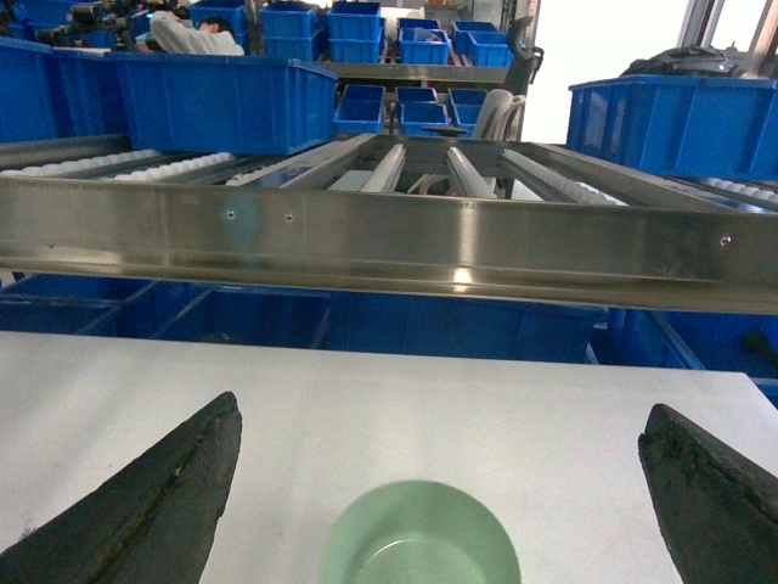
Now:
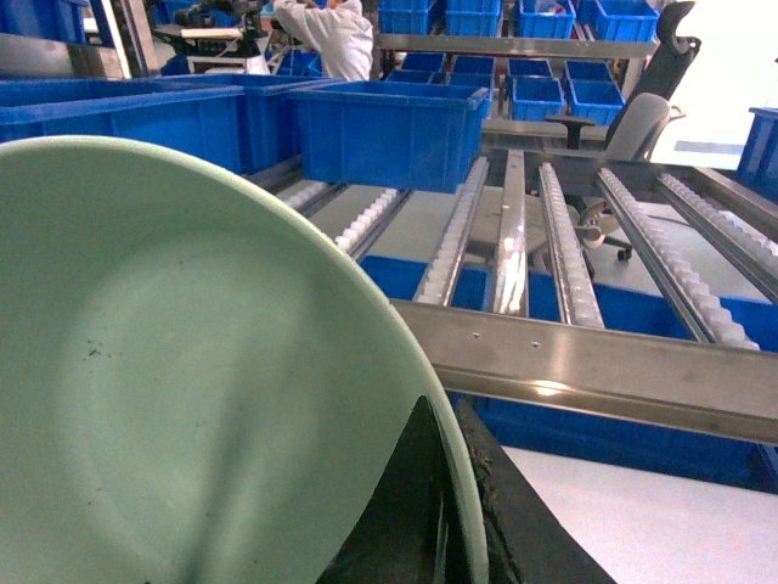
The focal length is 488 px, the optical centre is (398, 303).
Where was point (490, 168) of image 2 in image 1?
[342, 148]
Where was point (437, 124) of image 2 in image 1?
[261, 83]
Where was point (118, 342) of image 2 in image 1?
out of view
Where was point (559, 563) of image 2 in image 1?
on the gripper
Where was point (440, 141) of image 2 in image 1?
[267, 101]
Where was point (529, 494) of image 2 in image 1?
on the gripper
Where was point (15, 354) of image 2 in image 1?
out of view
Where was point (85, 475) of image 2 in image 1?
out of view
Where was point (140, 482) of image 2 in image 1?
out of view
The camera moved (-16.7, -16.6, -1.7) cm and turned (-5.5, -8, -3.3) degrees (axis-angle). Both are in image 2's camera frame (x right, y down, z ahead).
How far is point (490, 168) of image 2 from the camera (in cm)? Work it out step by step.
In image 1: (342, 148)
Lens distortion: small
Without the rotation = (342, 148) rotated by (5.5, 8, 3.3) degrees = (420, 94)
Parallax in y = 94 - 168 = -74 px
Pixels from centre = 94 - 303 = -209 px
Depth = (focal length × move down - pixels from centre × move ahead) / parallax = (488 × (-16.6) - (-209) × (-1.7)) / (-74) = (-8100.8 - 355.3) / (-74) = -8456.1 / (-74) = 114.3 cm
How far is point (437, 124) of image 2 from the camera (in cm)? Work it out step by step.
In image 1: (261, 83)
Lens distortion: small
Without the rotation = (261, 83) rotated by (5.5, 8, 3.3) degrees = (342, 25)
Parallax in y = 25 - 124 = -99 px
Pixels from centre = 25 - 303 = -278 px
Depth = (focal length × move down - pixels from centre × move ahead) / parallax = (488 × (-16.6) - (-278) × (-1.7)) / (-99) = (-8100.8 - 472.6) / (-99) = -8573.4 / (-99) = 86.6 cm
